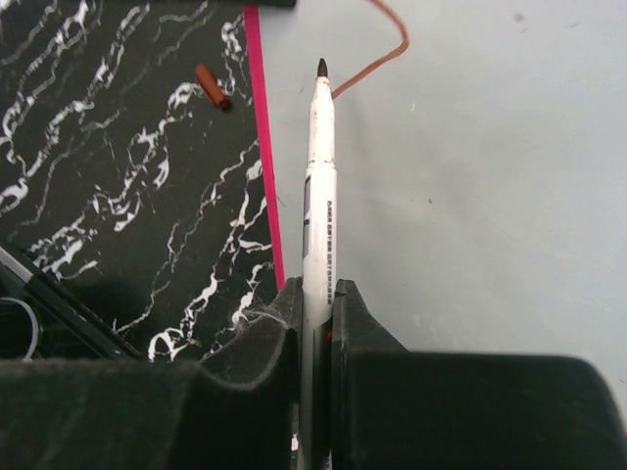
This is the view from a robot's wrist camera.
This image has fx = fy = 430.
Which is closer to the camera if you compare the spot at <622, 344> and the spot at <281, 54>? The spot at <281, 54> is closer to the camera.
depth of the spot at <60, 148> Its depth is about 42.2 centimetres.
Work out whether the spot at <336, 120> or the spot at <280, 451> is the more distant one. It would be the spot at <336, 120>.
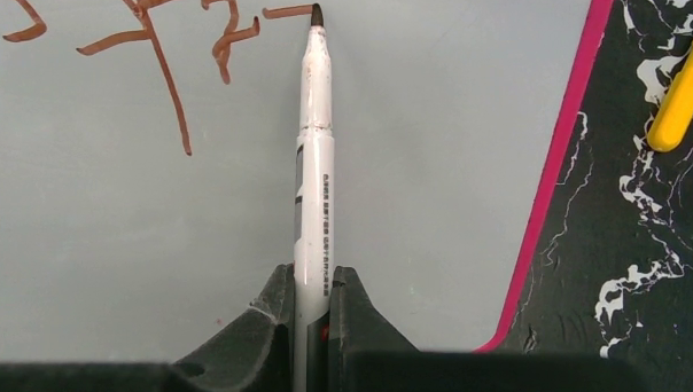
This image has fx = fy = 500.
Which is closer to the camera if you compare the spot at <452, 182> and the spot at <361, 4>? The spot at <361, 4> is closer to the camera.
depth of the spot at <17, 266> Its depth is about 18.9 centimetres.
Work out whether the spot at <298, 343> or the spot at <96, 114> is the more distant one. It would be the spot at <96, 114>.
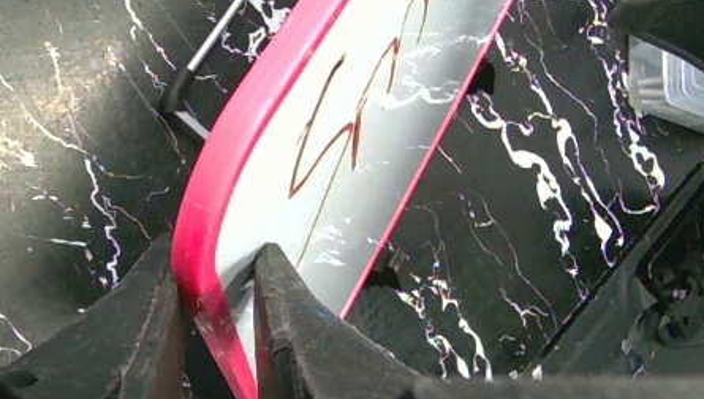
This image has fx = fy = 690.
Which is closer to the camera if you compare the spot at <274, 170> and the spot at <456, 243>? The spot at <274, 170> is closer to the camera.
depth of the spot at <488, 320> Its depth is about 46.2 centimetres.
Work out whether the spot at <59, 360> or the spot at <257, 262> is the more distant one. It would be the spot at <257, 262>.
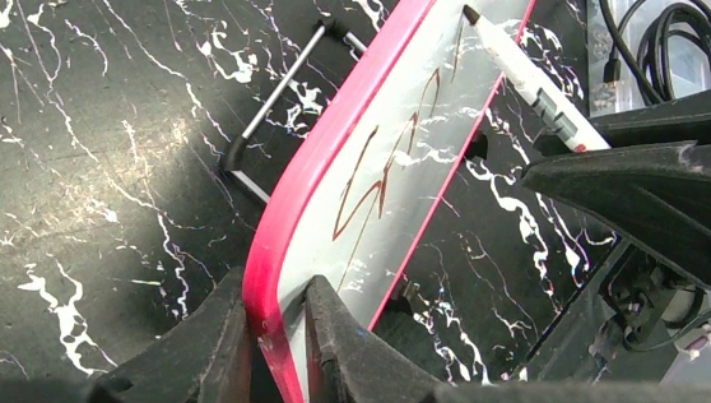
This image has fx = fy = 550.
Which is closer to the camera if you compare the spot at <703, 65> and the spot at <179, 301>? The spot at <179, 301> is closer to the camera.
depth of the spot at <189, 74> Its depth is about 35.5 centimetres.
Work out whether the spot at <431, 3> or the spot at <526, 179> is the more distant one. It would be the spot at <526, 179>.
